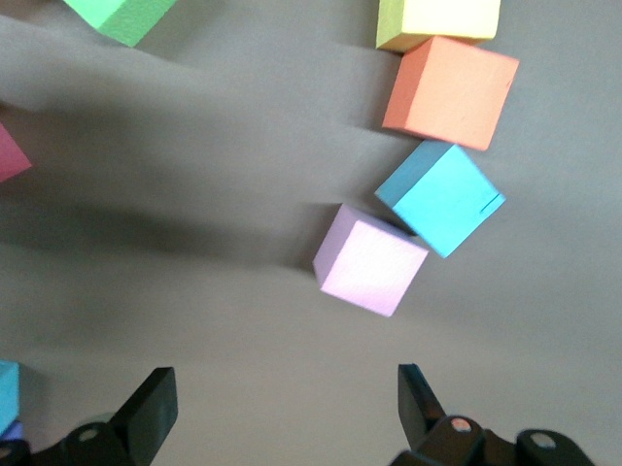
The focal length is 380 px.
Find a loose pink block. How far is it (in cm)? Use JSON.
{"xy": [368, 258], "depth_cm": 27.3}
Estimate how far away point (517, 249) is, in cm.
35.0
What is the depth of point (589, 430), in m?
0.424
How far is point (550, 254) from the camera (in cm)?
35.5
